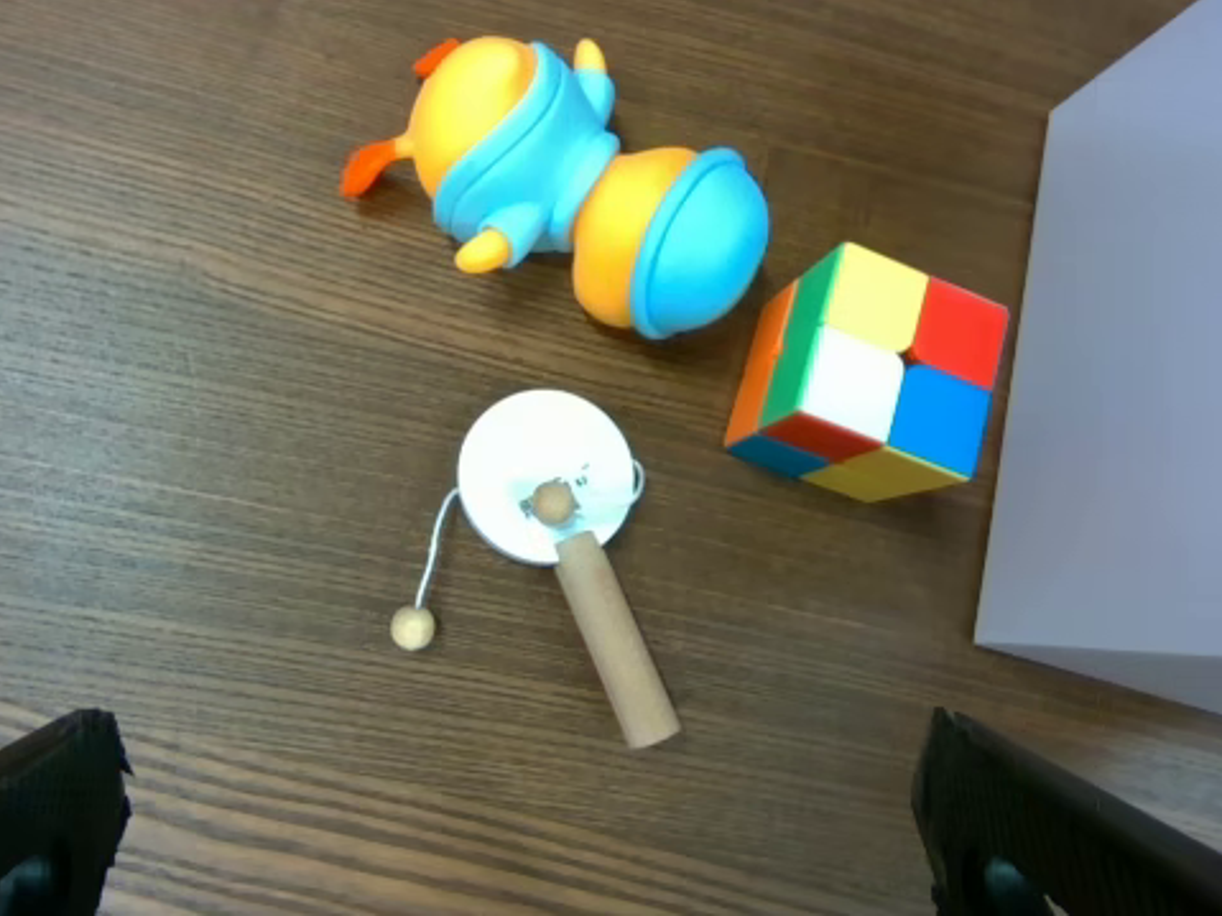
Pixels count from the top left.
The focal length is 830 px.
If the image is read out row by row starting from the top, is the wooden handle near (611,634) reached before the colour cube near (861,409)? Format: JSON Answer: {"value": "no"}
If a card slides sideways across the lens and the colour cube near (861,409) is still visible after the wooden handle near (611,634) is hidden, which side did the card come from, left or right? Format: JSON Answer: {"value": "left"}
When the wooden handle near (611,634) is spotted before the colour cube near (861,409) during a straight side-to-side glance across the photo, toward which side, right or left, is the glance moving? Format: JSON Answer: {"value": "right"}
